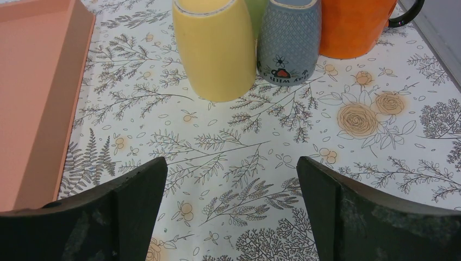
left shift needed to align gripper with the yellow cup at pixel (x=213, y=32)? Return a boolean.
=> true
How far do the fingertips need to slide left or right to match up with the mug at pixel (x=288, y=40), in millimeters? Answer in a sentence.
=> The left/right displacement of the mug at pixel (x=288, y=40) relative to the tool tip is 53 millimeters to the right.
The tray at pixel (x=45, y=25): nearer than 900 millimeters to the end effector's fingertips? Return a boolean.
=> true
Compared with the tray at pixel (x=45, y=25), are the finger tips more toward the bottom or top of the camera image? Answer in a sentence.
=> The finger tips are closer to the bottom edge than the tray at pixel (x=45, y=25).
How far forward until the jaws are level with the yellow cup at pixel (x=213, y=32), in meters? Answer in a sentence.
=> The fingertips would draw even with the yellow cup at pixel (x=213, y=32) after a forward move of 0.105 meters.
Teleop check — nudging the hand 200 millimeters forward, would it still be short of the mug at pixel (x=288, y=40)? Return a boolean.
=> false
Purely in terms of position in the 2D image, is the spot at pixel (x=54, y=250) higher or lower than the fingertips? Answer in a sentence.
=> The spot at pixel (x=54, y=250) is lower in the 2D image.
